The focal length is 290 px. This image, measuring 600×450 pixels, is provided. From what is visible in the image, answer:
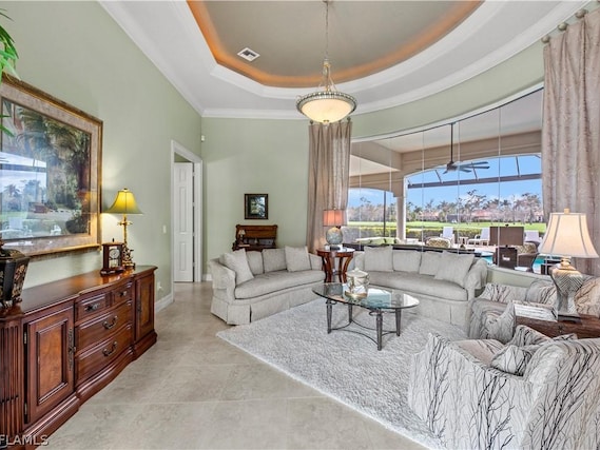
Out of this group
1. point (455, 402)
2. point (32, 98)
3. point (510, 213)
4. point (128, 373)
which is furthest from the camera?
point (510, 213)

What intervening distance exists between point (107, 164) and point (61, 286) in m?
1.39

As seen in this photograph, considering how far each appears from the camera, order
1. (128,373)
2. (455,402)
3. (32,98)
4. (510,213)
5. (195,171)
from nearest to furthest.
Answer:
(455,402) < (32,98) < (128,373) < (510,213) < (195,171)

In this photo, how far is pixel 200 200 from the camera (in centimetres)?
565

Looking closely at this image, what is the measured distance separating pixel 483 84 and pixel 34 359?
537 centimetres

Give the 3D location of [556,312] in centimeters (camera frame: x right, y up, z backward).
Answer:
(197, -67, -211)

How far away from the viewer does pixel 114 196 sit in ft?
10.4

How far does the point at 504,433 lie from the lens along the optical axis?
139 cm

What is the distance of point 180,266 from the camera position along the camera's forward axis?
5738 mm

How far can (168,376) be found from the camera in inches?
98.3

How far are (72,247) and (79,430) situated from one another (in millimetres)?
1401

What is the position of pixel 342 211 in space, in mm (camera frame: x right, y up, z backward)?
(780, 247, -5164)

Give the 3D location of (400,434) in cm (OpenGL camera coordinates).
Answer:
(64, -134, -179)

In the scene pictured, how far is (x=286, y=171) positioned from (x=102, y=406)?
15.3ft

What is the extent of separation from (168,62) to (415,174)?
421 centimetres

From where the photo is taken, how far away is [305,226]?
5945 millimetres

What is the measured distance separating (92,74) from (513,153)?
189 inches

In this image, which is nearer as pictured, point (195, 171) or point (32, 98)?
point (32, 98)

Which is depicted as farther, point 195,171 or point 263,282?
point 195,171

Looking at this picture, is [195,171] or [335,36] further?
[195,171]

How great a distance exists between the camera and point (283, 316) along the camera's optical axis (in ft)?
12.7

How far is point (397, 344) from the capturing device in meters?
3.01

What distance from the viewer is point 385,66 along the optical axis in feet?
14.5
